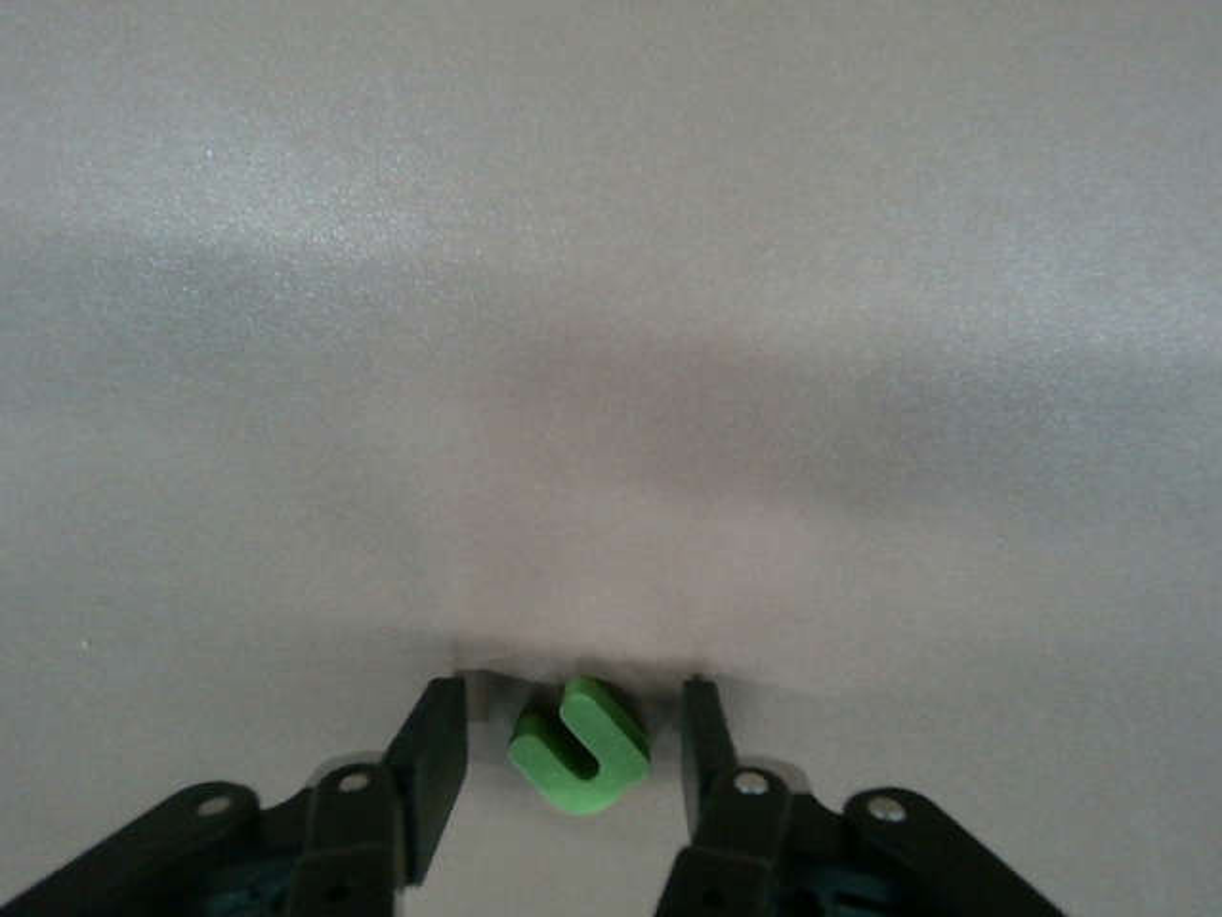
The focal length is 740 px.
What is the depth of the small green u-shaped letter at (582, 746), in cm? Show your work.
Physical size ≈ 2.5 cm
Opposite edges: (534, 788), (624, 711)
Size in pixels = √((624 - 534)² + (788 - 711)²) = 118 px
Distance from the camera = focal length · physical size / size in pixels = 740 · 2.5 / 118 = 15.7 cm
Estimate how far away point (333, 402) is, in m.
0.15
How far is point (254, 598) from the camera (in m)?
0.16
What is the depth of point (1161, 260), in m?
0.13
